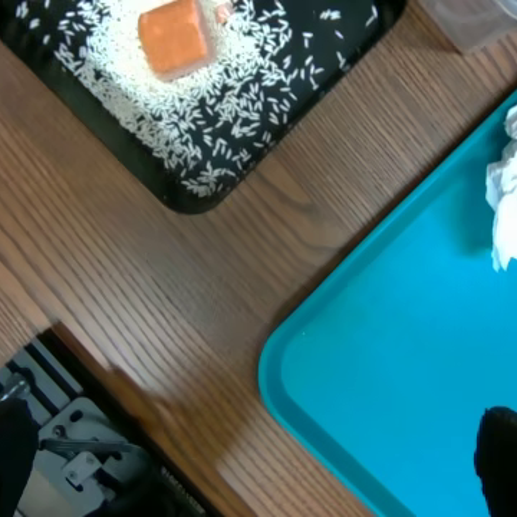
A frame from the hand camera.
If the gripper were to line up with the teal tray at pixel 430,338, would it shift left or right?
Right

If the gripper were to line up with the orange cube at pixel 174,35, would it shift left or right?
Left

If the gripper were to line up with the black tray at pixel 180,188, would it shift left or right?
Left

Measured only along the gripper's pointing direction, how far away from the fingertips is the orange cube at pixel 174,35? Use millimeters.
About 233 mm

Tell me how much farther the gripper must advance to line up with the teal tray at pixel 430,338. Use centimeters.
About 18.7 cm

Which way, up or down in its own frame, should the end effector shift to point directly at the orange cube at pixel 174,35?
Up

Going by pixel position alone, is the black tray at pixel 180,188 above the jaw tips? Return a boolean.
True

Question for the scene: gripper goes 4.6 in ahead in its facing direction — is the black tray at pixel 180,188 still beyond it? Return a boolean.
True

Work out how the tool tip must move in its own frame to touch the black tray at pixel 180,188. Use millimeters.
Left: 51 mm / down: 23 mm / forward: 232 mm

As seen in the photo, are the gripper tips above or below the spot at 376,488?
Above

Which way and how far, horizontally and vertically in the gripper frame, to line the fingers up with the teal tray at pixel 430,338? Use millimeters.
Right: 117 mm / down: 113 mm

